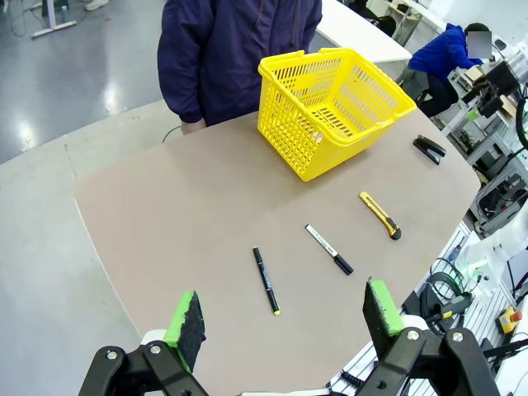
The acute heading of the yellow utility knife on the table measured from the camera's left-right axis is 55 deg.
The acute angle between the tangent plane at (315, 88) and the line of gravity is 7 deg.
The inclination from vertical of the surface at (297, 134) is 9 deg.
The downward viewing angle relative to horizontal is 55 deg.
